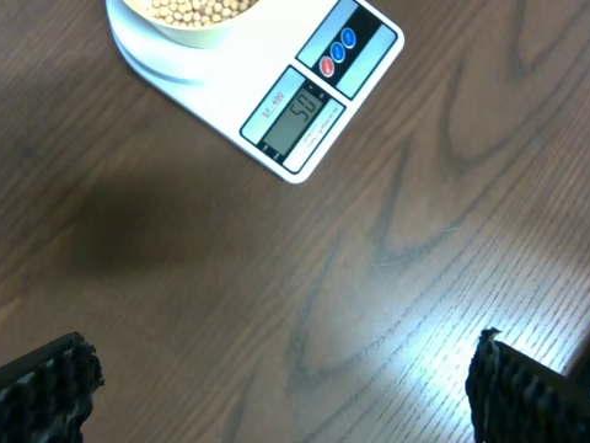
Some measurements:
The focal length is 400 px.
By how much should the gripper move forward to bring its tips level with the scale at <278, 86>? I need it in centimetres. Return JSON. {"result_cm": 24.9}
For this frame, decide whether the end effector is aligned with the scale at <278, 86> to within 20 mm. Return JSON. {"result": false}
